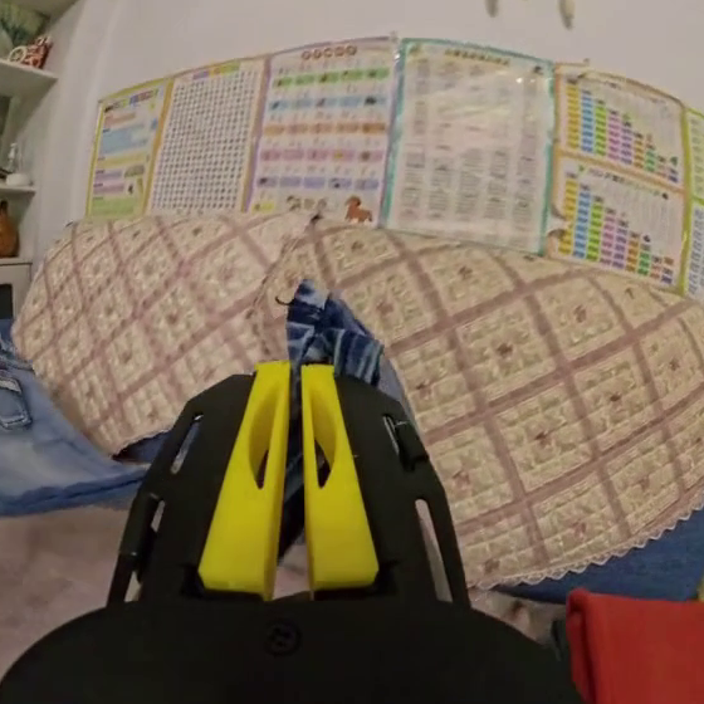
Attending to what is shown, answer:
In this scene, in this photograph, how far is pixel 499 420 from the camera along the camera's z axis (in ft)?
2.069

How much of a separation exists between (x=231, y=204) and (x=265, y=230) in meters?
0.526

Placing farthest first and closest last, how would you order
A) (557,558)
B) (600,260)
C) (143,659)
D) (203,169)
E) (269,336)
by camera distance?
(203,169) → (600,260) → (269,336) → (557,558) → (143,659)

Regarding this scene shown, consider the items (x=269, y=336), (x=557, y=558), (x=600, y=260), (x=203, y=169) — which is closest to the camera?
(x=557, y=558)

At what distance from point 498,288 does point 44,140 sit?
7.584 feet

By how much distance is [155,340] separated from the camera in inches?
32.29

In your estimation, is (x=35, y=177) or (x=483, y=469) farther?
(x=35, y=177)

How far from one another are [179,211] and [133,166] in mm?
444

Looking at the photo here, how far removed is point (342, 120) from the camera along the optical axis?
111.0 cm

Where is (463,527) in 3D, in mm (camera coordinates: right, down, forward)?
(212, 318, 590)

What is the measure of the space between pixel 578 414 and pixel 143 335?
1025 millimetres

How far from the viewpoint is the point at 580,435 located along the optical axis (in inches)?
23.29

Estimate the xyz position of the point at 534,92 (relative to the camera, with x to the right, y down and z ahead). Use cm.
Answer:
(63.1, -85.7, 91.6)

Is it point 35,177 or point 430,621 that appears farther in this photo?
point 35,177

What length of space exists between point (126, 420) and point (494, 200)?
4.096 ft

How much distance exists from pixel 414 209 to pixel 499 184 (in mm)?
292

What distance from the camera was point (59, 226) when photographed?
144.9 cm

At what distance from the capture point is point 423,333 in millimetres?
694

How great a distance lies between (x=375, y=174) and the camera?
1.114 meters

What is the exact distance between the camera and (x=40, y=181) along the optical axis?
131.6 centimetres

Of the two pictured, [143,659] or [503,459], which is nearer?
[143,659]

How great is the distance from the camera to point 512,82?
0.929 metres

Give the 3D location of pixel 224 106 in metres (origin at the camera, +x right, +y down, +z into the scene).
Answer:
(-0.504, -1.038, 1.214)
